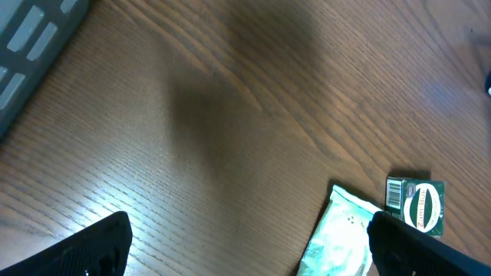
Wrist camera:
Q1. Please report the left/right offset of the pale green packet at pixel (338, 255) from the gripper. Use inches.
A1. 3.5 to the right

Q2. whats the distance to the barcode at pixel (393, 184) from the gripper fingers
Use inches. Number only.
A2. 9.9

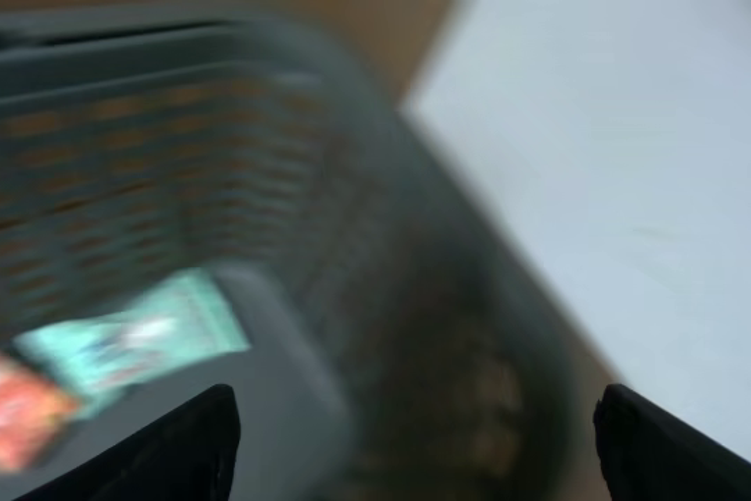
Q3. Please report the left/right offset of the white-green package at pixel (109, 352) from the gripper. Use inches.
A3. 9.0 to the left

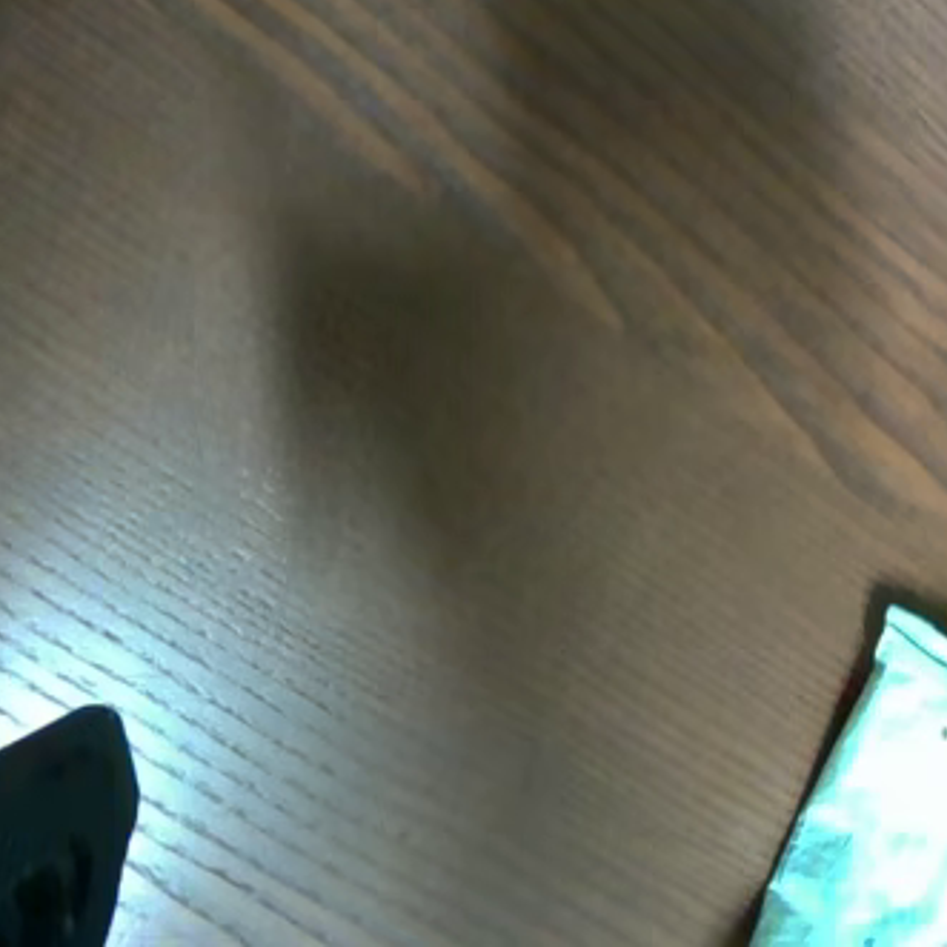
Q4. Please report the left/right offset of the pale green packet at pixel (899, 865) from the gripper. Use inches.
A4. 3.4 to the right

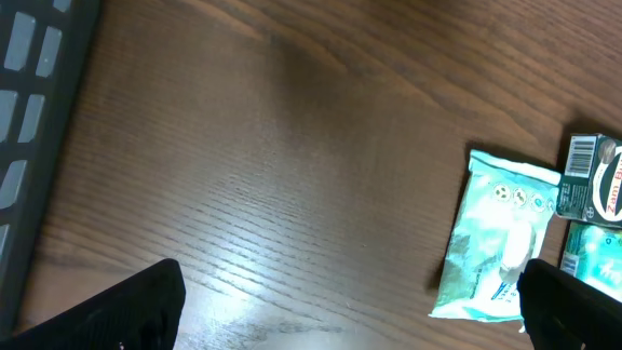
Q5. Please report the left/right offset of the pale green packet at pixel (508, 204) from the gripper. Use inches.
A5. 4.4 to the right

